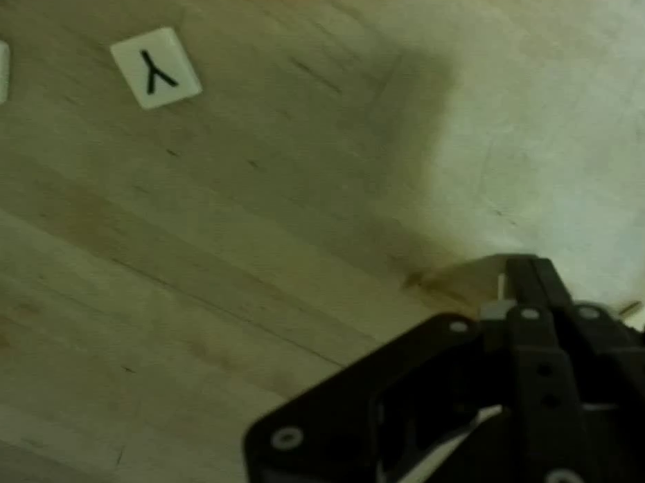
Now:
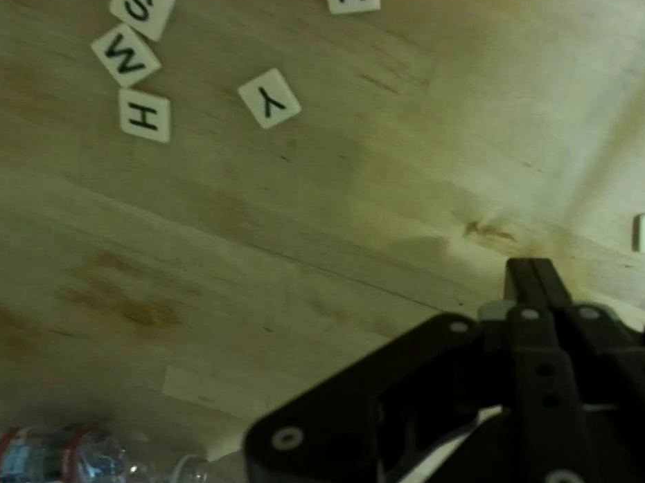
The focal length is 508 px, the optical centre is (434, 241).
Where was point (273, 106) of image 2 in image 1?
[160, 80]
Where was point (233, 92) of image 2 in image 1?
[103, 50]
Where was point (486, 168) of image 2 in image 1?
[445, 209]
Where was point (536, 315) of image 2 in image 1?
on the gripper
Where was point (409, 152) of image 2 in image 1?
[345, 172]
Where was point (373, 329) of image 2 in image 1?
[270, 387]
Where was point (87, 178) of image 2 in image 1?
out of view
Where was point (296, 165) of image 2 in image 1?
[187, 165]
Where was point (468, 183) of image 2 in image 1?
[418, 224]
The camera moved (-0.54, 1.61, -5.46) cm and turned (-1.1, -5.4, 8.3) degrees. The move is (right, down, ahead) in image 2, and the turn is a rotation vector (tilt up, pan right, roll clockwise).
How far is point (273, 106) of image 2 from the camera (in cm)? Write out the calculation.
Same point in image 1: (160, 80)
Lens distortion: small
Corrected for the turn = (160, 80) rotated by (1.1, 5.4, -8.3) degrees = (198, 113)
Disparity in x = 198 - 273 = -75 px
Pixels from centre = 198 - 434 = -236 px
Depth = (focal length * move right - pixels from centre * move ahead) / disparity = (508 * (-0.54) - (-236) * (-5.46)) / (-75) = (-274.32 - 1288.56) / (-75) = -1562.88 / (-75) = 20.8 cm
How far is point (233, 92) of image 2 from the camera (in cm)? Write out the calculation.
Same point in image 1: (103, 50)
Lens distortion: small
Corrected for the turn = (103, 50) rotated by (1.1, 5.4, -8.3) degrees = (143, 94)
Disparity in x = 143 - 233 = -90 px
Pixels from centre = 143 - 434 = -291 px
Depth = (focal length * move right - pixels from centre * move ahead) / disparity = (508 * (-0.54) - (-291) * (-5.46)) / (-90) = (-274.32 - 1588.86) / (-90) = -1863.18 / (-90) = 20.7 cm
